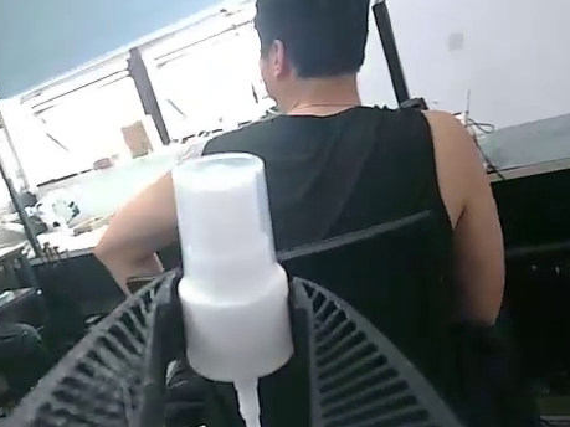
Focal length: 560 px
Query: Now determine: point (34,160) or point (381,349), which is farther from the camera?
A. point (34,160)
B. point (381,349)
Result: A
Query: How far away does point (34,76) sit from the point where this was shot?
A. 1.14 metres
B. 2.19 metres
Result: B
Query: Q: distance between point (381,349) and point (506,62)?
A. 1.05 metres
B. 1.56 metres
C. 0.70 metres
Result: B
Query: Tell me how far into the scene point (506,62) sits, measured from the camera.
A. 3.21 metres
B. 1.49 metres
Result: B
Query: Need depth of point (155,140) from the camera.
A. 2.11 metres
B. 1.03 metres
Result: A
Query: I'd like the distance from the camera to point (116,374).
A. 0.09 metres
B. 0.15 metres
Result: A
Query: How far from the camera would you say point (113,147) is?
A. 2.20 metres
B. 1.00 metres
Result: A
